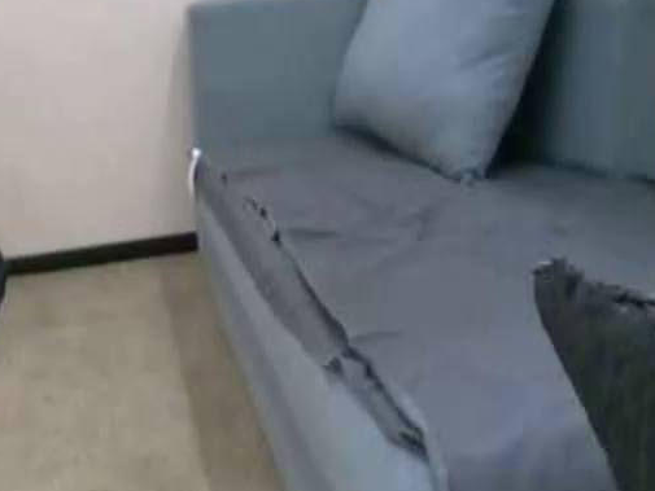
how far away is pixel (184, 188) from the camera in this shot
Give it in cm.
approximately 192.7 centimeters
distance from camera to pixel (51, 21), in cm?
approximately 170.8 centimeters
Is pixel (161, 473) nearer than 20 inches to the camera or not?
no
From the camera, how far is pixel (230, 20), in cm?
approximately 173.7 centimeters
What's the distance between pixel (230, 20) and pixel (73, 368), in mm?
approximately 833 millimeters
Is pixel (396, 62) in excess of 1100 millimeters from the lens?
yes
